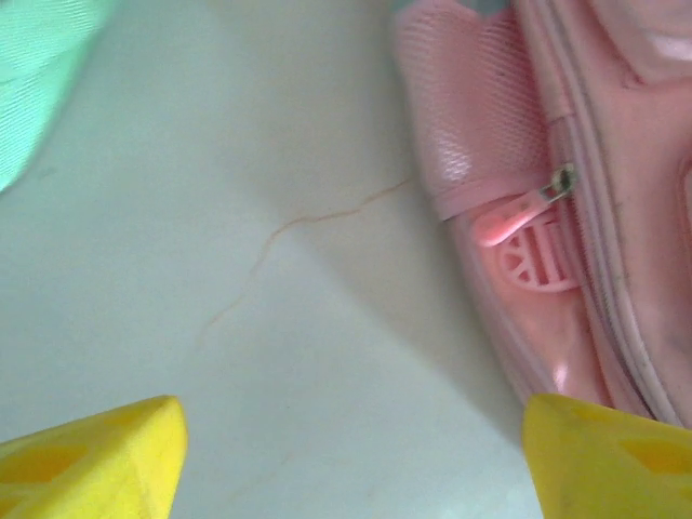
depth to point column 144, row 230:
19 centimetres
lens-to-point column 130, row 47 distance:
19 centimetres
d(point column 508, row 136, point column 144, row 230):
16 centimetres
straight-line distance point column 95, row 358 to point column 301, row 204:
11 centimetres
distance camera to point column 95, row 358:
19 centimetres
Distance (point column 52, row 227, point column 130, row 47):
9 centimetres
